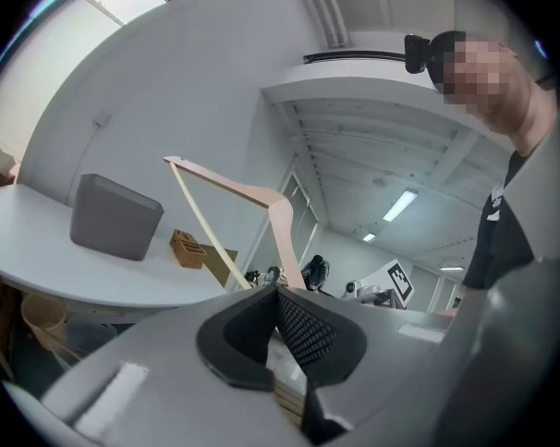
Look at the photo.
pixel (324,220) distance from viewpoint ... 5.2 m.
closer: pixel (165,109) or pixel (357,109) ... Pixel (165,109).
pixel (359,114) z-depth ... 1.2 m.
